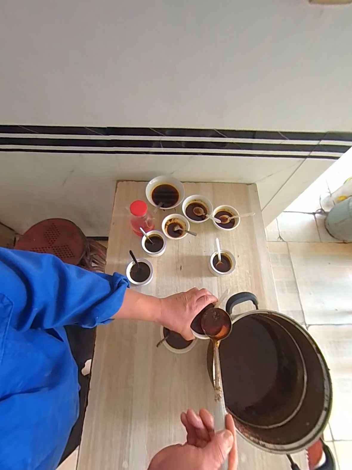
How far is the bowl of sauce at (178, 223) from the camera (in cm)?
72.3
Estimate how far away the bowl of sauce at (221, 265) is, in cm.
67.2
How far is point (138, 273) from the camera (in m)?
0.632
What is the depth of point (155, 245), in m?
0.657
